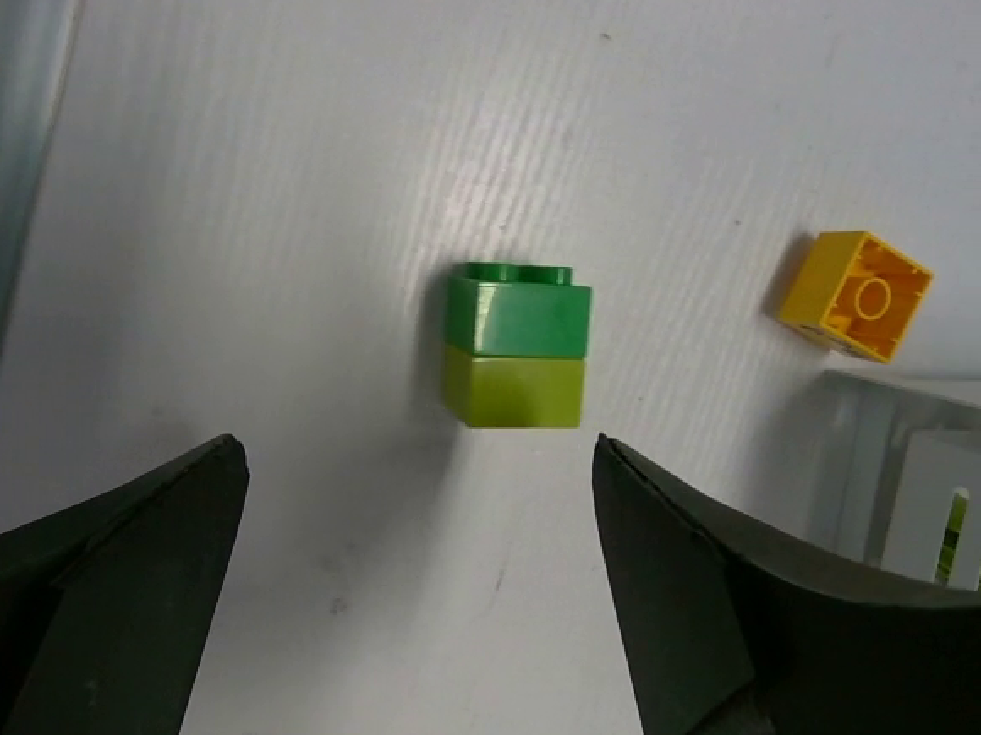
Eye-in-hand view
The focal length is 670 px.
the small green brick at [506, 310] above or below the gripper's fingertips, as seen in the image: above
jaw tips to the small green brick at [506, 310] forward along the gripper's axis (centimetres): 4
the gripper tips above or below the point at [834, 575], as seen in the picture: above
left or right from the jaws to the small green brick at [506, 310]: right
